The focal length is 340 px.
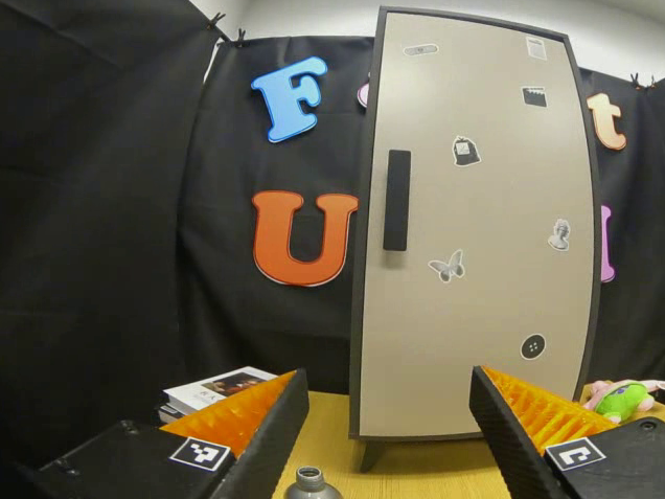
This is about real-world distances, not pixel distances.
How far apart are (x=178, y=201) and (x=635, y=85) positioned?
71.79 inches

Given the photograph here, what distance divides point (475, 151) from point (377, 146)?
14.5cm

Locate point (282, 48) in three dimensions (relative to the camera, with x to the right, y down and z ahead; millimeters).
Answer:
(-232, -852, 1058)

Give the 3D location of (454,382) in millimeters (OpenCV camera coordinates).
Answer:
(169, 227, 435)

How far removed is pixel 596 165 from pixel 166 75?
117.8 centimetres

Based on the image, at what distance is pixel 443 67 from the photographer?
1.482 ft

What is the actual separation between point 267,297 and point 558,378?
745 millimetres

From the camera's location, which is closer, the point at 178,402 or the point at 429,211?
the point at 429,211

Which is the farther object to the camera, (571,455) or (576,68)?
(576,68)

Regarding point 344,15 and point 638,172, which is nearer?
point 638,172

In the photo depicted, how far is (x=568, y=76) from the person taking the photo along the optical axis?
1.359 ft

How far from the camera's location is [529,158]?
42.3 cm

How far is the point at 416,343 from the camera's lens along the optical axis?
0.443 m

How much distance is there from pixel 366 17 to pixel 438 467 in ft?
7.018

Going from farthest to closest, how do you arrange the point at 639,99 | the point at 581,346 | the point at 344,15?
the point at 344,15
the point at 639,99
the point at 581,346

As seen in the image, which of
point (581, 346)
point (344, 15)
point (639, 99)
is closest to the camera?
point (581, 346)

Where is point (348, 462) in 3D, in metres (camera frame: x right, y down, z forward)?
(0.005, 0.467, 0.524)

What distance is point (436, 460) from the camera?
1.653ft

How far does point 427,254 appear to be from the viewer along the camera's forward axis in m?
0.442

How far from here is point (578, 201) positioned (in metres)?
0.406

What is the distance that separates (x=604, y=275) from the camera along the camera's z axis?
0.812 metres

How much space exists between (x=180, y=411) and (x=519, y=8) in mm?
2369

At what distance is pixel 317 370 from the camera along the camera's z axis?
0.912m
